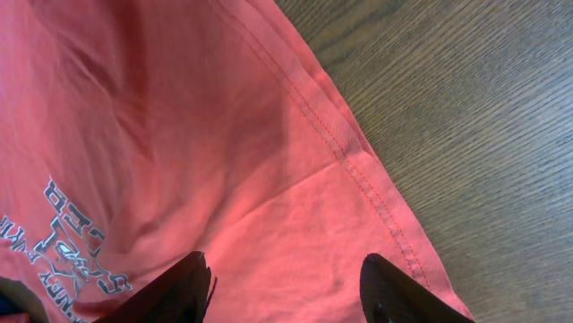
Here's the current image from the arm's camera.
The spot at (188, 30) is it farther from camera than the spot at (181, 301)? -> yes
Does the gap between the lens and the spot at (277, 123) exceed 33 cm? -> no
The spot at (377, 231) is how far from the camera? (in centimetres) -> 18.3 cm
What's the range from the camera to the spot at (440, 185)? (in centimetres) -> 16.6 cm
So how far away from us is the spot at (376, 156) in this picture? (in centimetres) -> 17.5 cm
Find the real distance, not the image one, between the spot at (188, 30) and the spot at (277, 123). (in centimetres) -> 8.5 cm
